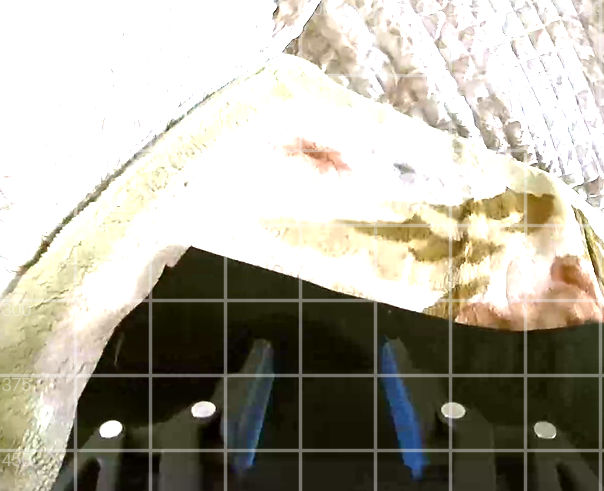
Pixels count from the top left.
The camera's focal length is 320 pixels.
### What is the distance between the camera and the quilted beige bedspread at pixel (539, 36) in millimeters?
261 millimetres

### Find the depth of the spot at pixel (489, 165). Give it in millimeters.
307 millimetres

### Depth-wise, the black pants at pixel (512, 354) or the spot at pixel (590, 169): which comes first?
The black pants at pixel (512, 354)

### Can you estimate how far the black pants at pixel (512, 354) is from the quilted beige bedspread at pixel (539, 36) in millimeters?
402 millimetres

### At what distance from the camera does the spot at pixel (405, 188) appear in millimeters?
235 millimetres

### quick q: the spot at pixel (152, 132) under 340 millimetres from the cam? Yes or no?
Yes

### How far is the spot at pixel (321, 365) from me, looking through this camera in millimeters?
124 millimetres

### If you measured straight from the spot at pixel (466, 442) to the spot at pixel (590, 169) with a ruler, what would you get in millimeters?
476 millimetres

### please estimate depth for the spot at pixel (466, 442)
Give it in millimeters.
55 millimetres

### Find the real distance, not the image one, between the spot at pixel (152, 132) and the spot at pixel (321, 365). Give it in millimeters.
192 millimetres

